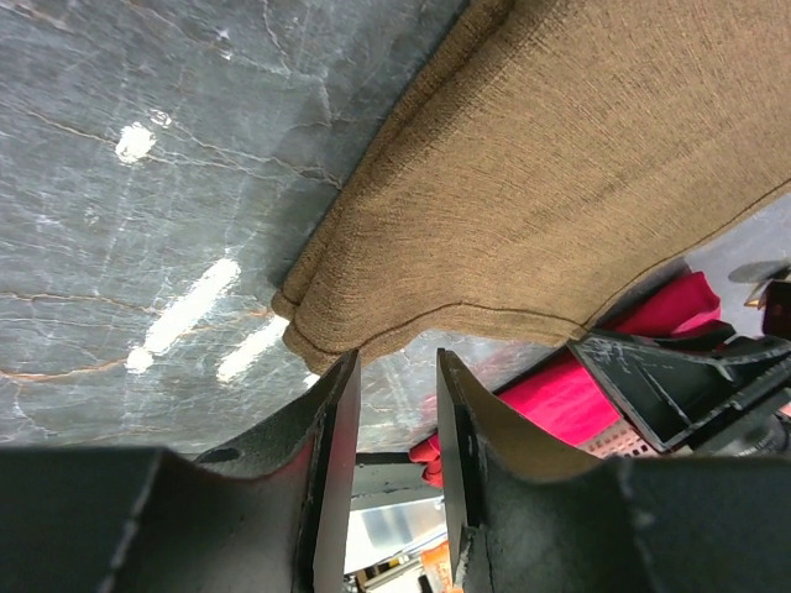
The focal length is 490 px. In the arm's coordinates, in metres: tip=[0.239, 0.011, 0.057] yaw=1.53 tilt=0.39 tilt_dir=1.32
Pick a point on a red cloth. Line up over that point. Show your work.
Red cloth: at (561, 400)
Going straight down, the gripper lands at: (371, 301)
Offset right in the image: about 0.156 m
Offset up in the image: about -0.242 m
Image right, in the arm's axes = (cos(yaw), sin(yaw)) = (cos(1.53), sin(1.53)) = (0.041, 0.999)
Image up, in the arm's axes = (-sin(yaw), cos(yaw)) = (-0.999, 0.041)
Move = offset right * image right + offset up * image up = 0.156 * (0.041, 0.999) + (-0.242) * (-0.999, 0.041) = (0.248, 0.146) m
New position = tip + move = (0.239, 0.011) + (0.248, 0.146) = (0.487, 0.157) m
Length of the move = sqrt(0.248^2 + 0.146^2) = 0.288 m
Already lined up (within 0.02 m)? 0.288 >= 0.02, so no
